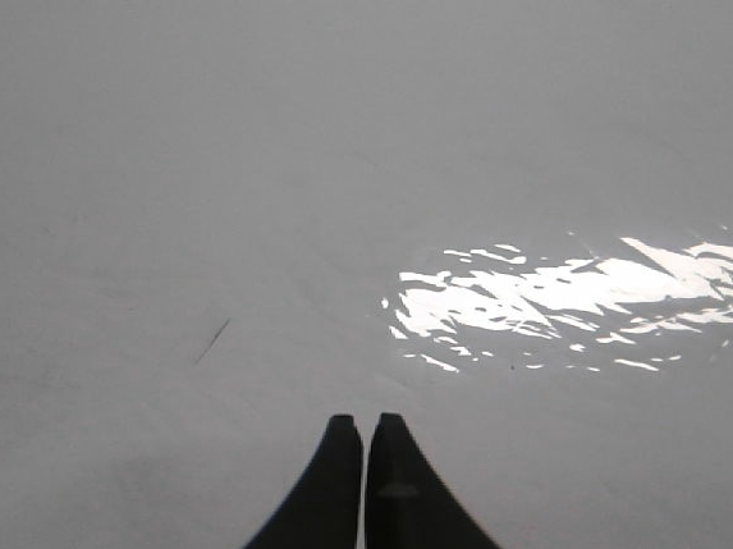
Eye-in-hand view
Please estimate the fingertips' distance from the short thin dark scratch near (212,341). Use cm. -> 9 cm.
